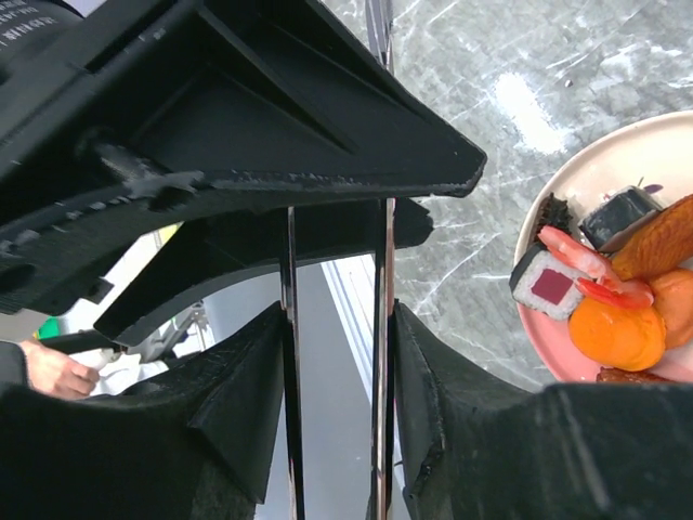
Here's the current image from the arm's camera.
<question>How far off is point (659,300) from whoever took this picture, in mm? Answer in a sentence.</question>
<answer>The depth at point (659,300) is 253 mm.</answer>
<question>As seen in the photo, which lies farther from the camera: point (366,414) or point (560,20)? Answer in a sentence.</question>
<answer>Looking at point (366,414) and point (560,20), the one further back is point (366,414).</answer>
<question>Looking at this photo, what's the depth of point (28,112), in mm? Answer in a sentence.</question>
<answer>Point (28,112) has a depth from the camera of 81 mm.</answer>
<question>Okay, point (330,128) versus point (347,419): which one's closer to the camera? Answer in a sentence.</question>
<answer>For point (330,128) versus point (347,419), closer to the camera is point (330,128).</answer>
<question>For this image, determine the depth of point (499,187). Use mm. Answer in a sentence.</question>
<answer>The estimated depth of point (499,187) from the camera is 368 mm.</answer>
